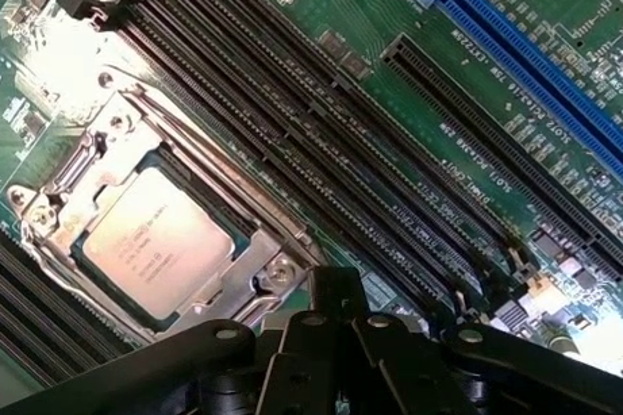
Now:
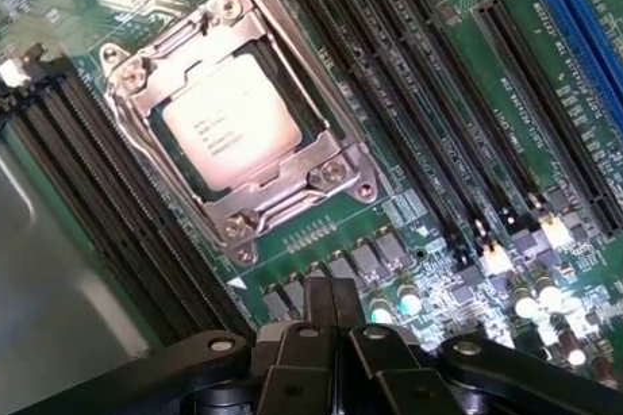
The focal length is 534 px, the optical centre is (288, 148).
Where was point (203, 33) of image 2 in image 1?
[101, 154]
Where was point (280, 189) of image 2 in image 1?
[230, 303]
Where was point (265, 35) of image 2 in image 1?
[164, 142]
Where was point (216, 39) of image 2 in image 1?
[115, 158]
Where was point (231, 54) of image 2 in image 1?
[134, 171]
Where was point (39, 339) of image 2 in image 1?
out of view
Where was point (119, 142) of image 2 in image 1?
[51, 287]
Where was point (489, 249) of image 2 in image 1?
hidden
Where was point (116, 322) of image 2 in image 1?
out of view
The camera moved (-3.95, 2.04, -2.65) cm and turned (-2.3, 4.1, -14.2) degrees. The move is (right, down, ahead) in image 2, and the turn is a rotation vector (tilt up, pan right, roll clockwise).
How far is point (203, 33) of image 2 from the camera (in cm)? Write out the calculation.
Match in image 1: (101, 154)
Lens distortion: small
Corrected for the turn = (101, 154) rotated by (2.3, -4.1, 14.2) degrees = (64, 80)
Disparity in x = 64 - 203 = -139 px
Pixels from centre = 64 - 288 = -224 px
Depth = (focal length · move right - pixels from centre · move ahead) / disparity = (534 · (-3.95) - (-224) · (-2.65)) / (-139) = (-2109.3 - 593.6) / (-139) = -2702.9 / (-139) = 19.4 cm
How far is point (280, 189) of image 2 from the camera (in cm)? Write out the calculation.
Match in image 1: (230, 303)
Lens distortion: small
Corrected for the turn = (230, 303) rotated by (2.3, -4.1, 14.2) degrees = (158, 258)
Disparity in x = 158 - 280 = -122 px
Pixels from centre = 158 - 288 = -130 px
Depth = (focal length · move right - pixels from centre · move ahead) / disparity = (534 · (-3.95) - (-130) · (-2.65)) / (-122) = (-2109.3 - 344.5) / (-122) = -2453.8 / (-122) = 20.1 cm
